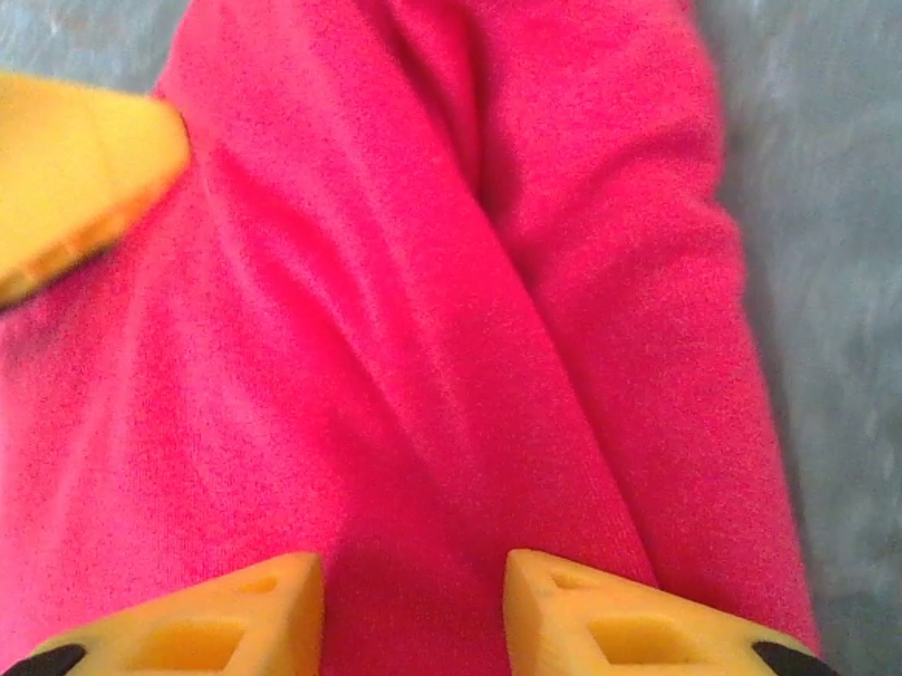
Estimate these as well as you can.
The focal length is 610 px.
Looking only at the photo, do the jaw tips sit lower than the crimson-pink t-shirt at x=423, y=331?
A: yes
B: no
A: yes
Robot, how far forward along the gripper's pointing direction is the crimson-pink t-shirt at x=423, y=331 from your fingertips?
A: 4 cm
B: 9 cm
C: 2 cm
C: 2 cm
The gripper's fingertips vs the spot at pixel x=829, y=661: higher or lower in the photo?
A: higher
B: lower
A: higher
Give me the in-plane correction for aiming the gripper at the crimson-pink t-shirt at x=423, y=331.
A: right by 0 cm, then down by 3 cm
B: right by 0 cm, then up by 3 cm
B: right by 0 cm, then up by 3 cm
